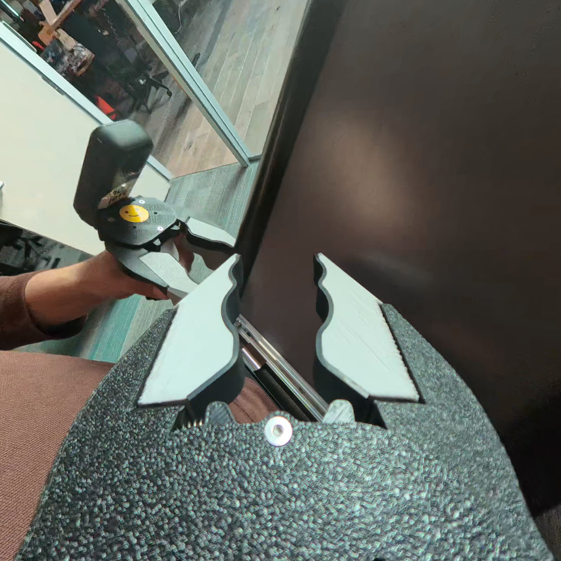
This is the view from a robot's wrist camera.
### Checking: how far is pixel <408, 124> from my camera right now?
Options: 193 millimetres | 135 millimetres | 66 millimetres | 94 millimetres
135 millimetres

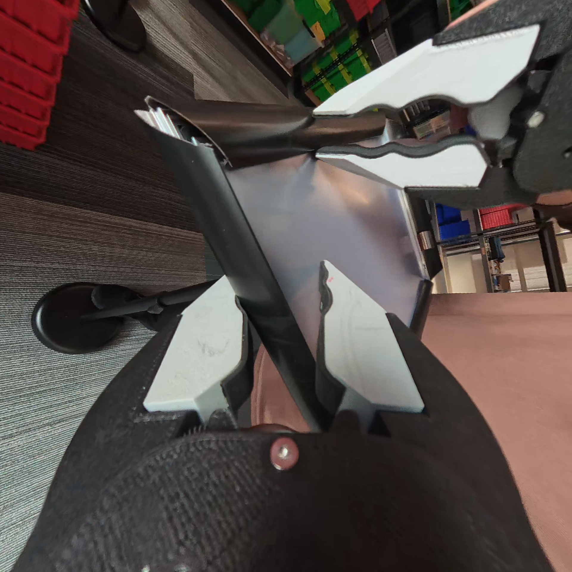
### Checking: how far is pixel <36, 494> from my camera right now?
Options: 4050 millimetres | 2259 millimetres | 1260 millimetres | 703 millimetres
703 millimetres

